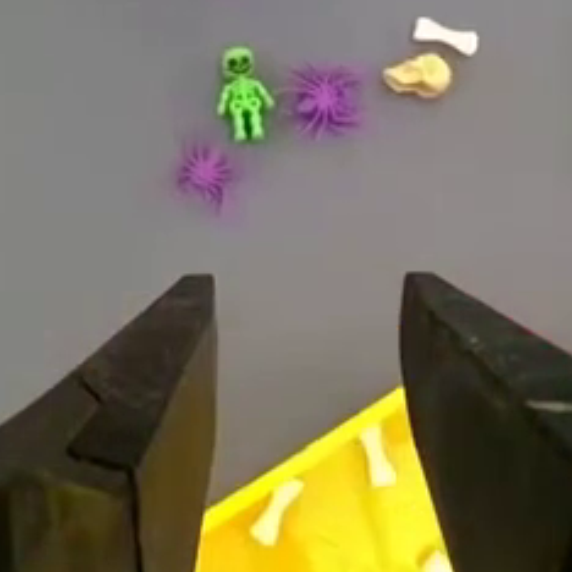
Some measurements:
Considering only the image's vertical axis, the way the purple spider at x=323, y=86 lies from the yellow tray at x=350, y=565 is up.
The horizontal direction the white bone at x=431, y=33 must move in the image to reach the purple spider is left.
Carrying the green skeleton to the yellow tray at x=350, y=565 means a horizontal move to the right in the frame.
Vertical direction in the photo, the yellow tray at x=350, y=565 to the white bone: up.
The way the green skeleton must go, vertically in the frame, to land at the yellow tray at x=350, y=565 is down.
